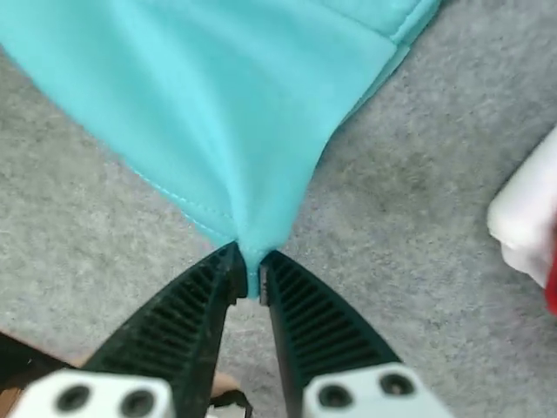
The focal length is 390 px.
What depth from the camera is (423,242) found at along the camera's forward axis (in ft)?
0.57

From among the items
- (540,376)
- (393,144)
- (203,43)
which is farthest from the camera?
(540,376)

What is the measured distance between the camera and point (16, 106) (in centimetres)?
15.6

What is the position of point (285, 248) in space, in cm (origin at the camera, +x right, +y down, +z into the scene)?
(0.5, 2.0, 18.2)

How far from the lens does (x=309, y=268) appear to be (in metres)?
0.19

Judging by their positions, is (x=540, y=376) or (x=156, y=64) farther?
(x=540, y=376)

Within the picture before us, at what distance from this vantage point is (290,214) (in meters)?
0.14

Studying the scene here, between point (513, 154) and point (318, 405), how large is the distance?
127 mm

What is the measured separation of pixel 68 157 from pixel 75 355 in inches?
5.30

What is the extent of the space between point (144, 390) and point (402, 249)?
0.435ft

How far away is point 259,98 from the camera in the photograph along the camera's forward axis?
133mm

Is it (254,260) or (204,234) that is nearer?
(254,260)

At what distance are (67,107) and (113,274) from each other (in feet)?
0.28

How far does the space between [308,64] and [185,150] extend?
0.05 meters

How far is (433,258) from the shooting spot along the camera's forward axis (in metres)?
0.18

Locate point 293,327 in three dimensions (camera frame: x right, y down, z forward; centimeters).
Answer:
(0.5, 3.0, 9.6)

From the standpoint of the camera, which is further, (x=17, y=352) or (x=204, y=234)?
(x=17, y=352)

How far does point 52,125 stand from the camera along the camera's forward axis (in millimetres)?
159

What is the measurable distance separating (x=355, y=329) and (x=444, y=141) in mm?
90

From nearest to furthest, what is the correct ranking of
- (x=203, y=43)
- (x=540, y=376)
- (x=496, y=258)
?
(x=203, y=43) → (x=496, y=258) → (x=540, y=376)

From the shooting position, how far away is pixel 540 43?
0.13 metres

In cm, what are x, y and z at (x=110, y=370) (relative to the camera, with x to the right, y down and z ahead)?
(-3.3, 3.3, 8.0)

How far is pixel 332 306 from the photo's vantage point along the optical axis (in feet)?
0.33
